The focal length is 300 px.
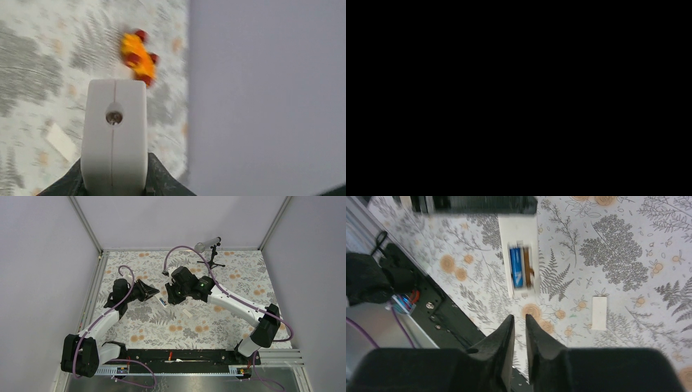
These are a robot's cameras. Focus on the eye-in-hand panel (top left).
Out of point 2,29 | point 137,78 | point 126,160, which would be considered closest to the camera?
point 126,160

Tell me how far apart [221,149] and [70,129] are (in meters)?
0.586

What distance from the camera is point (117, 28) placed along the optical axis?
0.477 meters

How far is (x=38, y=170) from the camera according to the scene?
312 millimetres

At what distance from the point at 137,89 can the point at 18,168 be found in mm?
248

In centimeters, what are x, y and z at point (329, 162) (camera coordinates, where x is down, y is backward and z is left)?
(16.2, -79.5, -37.9)

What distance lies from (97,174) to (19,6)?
0.263m

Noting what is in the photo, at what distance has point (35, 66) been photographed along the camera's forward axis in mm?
308

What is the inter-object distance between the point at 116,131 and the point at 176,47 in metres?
0.683

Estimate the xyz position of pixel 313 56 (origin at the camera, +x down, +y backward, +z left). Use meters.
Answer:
(-0.097, -0.788, -0.329)

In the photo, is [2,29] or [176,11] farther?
[176,11]

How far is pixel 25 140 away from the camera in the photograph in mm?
295

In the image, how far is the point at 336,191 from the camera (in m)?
0.200

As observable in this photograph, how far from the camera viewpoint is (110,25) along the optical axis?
455 mm

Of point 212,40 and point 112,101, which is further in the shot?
point 212,40

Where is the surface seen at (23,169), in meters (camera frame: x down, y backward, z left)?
(0.075, -0.292, 0.157)

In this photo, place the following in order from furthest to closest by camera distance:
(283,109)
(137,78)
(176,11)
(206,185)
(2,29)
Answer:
1. (206,185)
2. (283,109)
3. (176,11)
4. (137,78)
5. (2,29)

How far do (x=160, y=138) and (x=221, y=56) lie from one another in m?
0.313

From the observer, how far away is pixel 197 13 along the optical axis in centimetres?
86.7

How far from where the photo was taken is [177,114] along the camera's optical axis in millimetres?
790

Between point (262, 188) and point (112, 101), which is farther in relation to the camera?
point (262, 188)

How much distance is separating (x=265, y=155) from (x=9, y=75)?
2.355 feet

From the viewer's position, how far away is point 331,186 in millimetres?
799
